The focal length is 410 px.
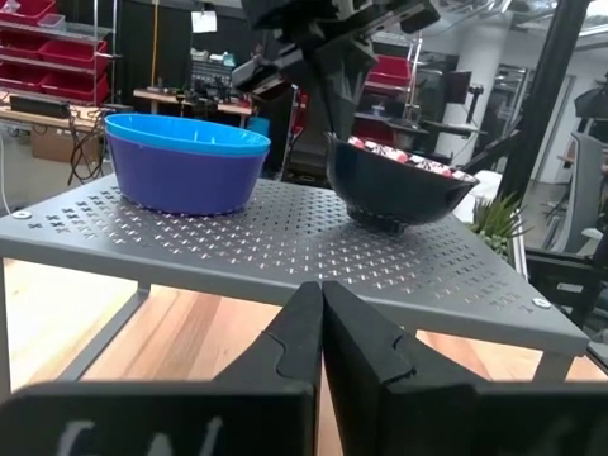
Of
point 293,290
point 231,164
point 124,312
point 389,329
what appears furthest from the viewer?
point 124,312

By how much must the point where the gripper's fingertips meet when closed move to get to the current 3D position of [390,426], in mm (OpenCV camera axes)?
(7, 8, -52)

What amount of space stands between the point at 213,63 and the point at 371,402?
186.18 inches

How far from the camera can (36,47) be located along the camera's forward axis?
14.714 ft

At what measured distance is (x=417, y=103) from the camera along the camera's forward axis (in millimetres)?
4162

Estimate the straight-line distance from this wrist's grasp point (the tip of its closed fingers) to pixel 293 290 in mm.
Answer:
99

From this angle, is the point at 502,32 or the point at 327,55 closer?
the point at 327,55

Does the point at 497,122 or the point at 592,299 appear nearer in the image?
the point at 592,299

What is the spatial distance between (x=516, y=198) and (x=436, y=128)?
2988mm

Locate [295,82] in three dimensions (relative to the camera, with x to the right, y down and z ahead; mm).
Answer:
(-7, -127, 359)

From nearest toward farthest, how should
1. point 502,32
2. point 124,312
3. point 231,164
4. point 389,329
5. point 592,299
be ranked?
point 389,329
point 231,164
point 124,312
point 592,299
point 502,32

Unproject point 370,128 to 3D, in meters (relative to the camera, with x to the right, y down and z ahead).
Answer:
(0.640, -0.962, 4.011)

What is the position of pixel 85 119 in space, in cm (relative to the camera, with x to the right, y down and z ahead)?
(-112.0, -55.5, 204.7)

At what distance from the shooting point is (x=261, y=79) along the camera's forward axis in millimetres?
387

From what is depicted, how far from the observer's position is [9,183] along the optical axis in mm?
3134

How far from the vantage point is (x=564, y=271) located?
2.593ft

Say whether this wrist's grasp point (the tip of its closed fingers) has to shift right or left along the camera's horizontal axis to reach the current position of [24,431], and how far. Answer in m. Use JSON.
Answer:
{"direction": "left", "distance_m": 0.029}

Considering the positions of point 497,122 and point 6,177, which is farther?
point 497,122

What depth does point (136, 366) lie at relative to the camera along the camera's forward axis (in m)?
0.352

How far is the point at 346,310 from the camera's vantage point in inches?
3.38

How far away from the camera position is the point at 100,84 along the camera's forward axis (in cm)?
454.2

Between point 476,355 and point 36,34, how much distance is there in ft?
18.424

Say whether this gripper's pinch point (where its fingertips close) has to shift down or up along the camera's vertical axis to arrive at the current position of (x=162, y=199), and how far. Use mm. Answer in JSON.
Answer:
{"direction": "up", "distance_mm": 39}

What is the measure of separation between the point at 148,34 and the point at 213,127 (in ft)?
16.162

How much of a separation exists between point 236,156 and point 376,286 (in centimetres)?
12.3

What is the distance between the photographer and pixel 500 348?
0.488 meters

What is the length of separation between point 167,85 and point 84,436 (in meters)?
5.116
